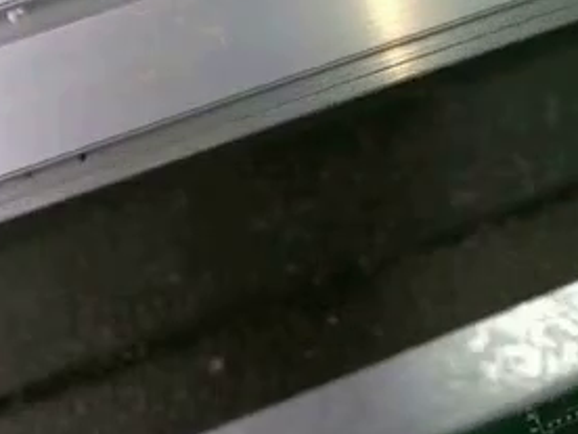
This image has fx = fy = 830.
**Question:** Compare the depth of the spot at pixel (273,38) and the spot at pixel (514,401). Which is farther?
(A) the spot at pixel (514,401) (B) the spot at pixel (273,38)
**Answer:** (B)

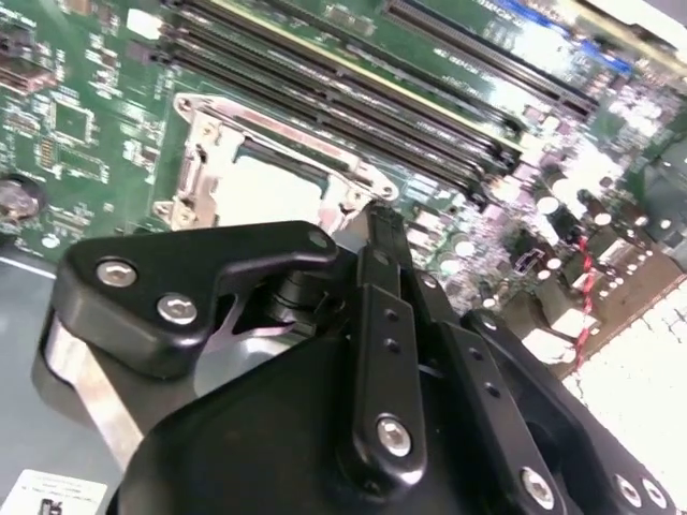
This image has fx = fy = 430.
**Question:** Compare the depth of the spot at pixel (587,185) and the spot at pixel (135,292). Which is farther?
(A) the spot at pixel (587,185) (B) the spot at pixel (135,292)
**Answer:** (A)

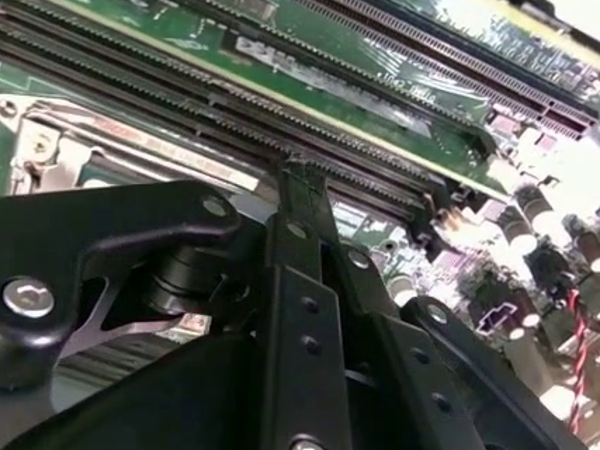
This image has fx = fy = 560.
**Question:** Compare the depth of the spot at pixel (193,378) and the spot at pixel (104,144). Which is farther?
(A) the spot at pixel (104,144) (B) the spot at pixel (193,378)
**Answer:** (A)

